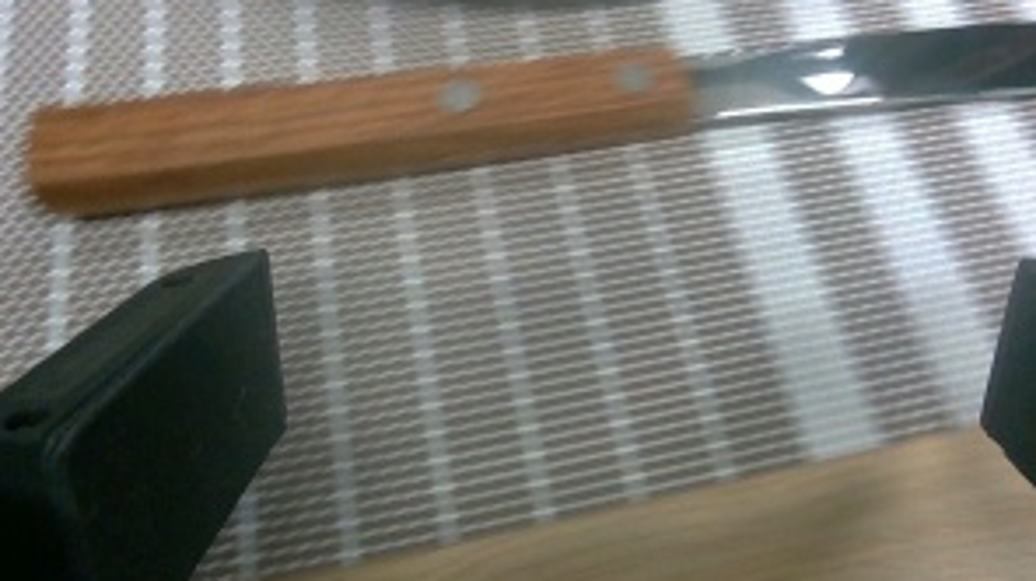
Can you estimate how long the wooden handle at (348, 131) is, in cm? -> 9.8 cm
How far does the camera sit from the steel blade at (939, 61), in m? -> 0.133 m
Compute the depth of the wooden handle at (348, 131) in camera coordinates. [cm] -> 11.3 cm
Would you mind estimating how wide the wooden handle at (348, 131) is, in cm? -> 1.5 cm
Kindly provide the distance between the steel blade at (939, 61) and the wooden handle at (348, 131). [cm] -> 10.1 cm
